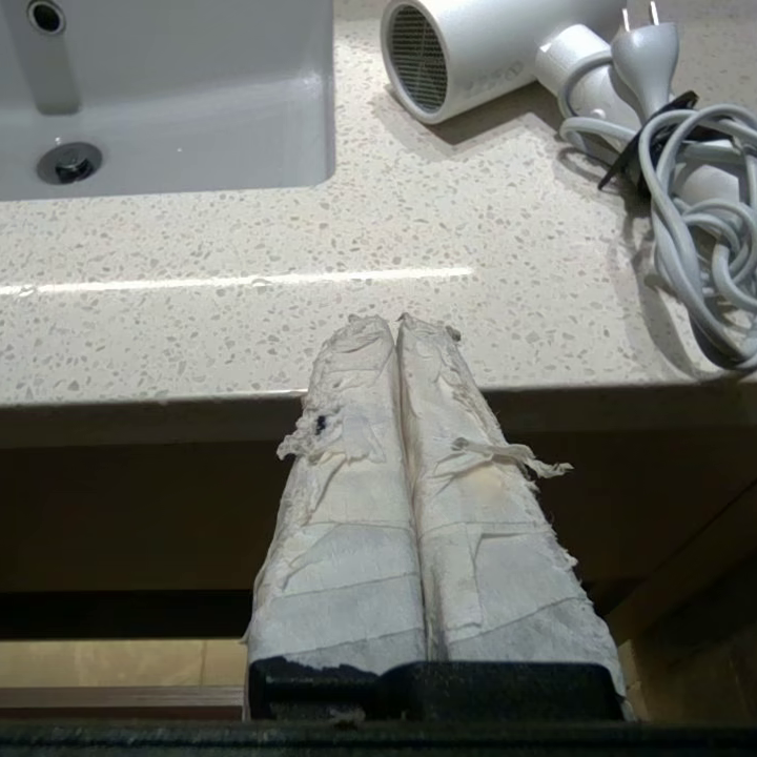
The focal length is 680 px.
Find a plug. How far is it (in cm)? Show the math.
Position in the image: (648, 43)
Edges: (612, 62), (676, 62)
Span in pixels = 676 − 612 = 64 px
True span ≈ 2.9 cm
Depth = focal length × true span ÷ span in pixels = 680 × 2.9 ÷ 64 = 30.8 cm
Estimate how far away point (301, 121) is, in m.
0.624
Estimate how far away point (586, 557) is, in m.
0.537
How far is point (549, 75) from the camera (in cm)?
36.5
